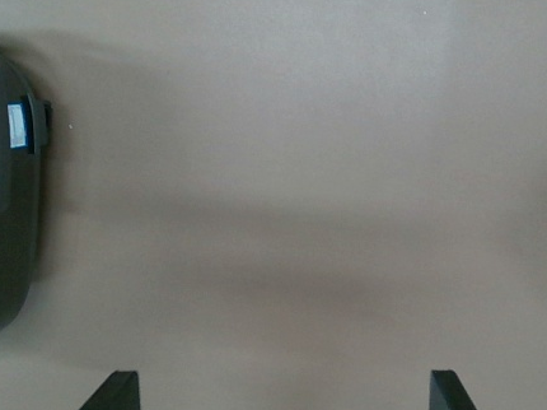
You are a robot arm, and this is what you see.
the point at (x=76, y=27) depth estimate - 594 mm
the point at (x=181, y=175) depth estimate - 617 mm
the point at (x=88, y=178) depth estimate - 630 mm
